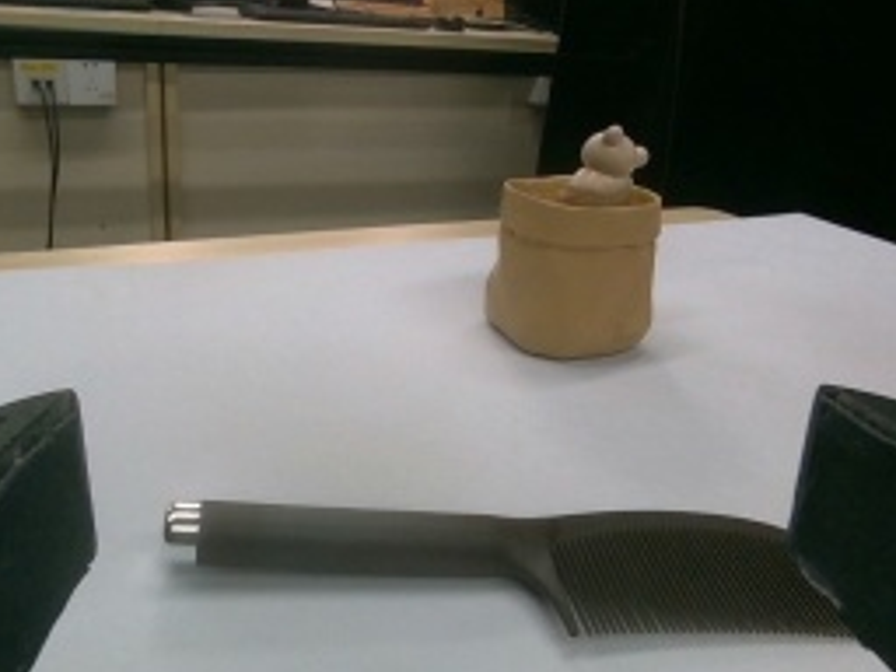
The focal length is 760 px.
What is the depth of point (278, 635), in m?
0.206
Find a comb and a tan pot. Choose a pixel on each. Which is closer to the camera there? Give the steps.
Comb: pixel (635, 572), depth ≈ 23.3 cm
Tan pot: pixel (572, 274), depth ≈ 35.1 cm
Compare the depths: 23.3 < 35.1
Closer to the camera: comb
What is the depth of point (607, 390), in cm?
35.1
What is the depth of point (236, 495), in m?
0.259
